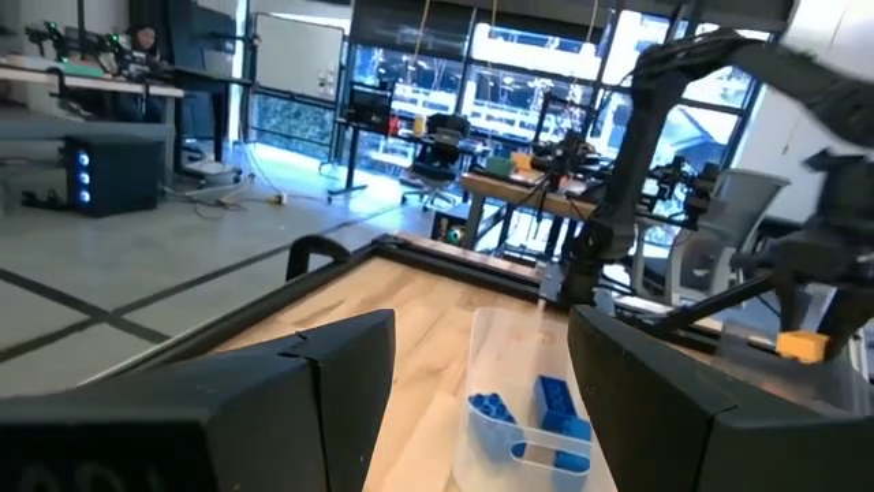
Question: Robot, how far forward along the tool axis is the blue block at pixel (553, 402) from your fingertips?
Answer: 27.0 centimeters.

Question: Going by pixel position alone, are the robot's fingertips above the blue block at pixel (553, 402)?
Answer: Yes.

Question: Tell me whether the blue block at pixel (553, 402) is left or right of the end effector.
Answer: Right.

